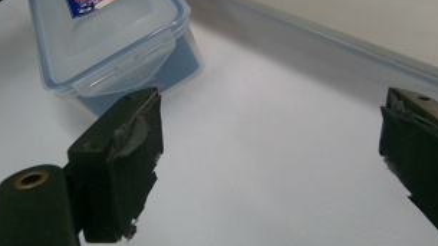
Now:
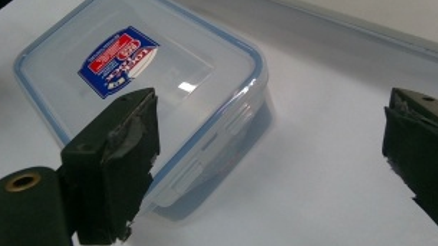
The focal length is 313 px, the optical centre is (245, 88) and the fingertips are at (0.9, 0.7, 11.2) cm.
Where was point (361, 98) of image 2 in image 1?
[335, 104]
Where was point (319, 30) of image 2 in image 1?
[300, 40]
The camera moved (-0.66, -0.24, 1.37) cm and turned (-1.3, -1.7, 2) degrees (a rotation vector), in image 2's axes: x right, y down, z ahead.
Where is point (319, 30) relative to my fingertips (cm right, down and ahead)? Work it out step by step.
Same point in image 1: (300, 40)
Lens distortion: small
Corrected for the turn = (300, 40) rotated by (1.3, 1.7, -2) degrees = (308, 30)
Shift in x = 308 - 319 = -11 px
Pixels from centre = 308 - 245 = 63 px
Depth = (focal length · move right - pixels from centre · move ahead) / shift = (313 · (-0.66) - 63 · 1.37) / (-11) = (-206.58 - 86.31) / (-11) = -292.89 / (-11) = 26.6 cm
Right of the camera = (x - centre x) · depth / focal length = (319 - 245) · 26.6 / 313 = 6.3 cm
Down from the camera = (y - centre y) · depth / focal length = (30 - 88) · 26.6 / 313 = -4.9 cm
From the fingertips = (right, down, depth) - fingertips = (6.3, -4.9, 26.6) - (0.9, 0.7, 11.2) = (5.4, -5.6, 15.4) cm
Is that point where the fingertips would close? no
